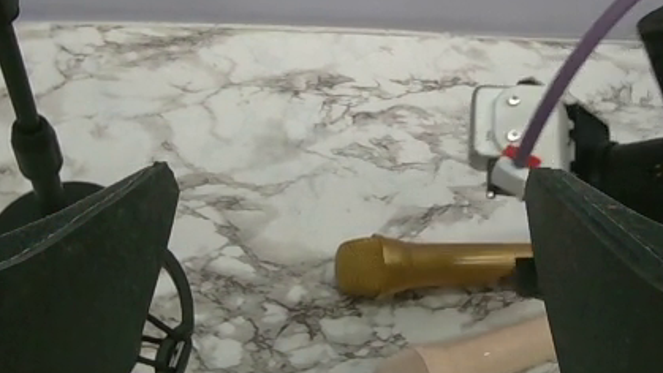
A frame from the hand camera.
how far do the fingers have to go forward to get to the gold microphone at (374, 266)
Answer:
0.127m more.
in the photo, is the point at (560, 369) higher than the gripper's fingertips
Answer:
No.
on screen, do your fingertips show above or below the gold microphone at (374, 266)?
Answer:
In the image, the fingertips are above the gold microphone at (374, 266).
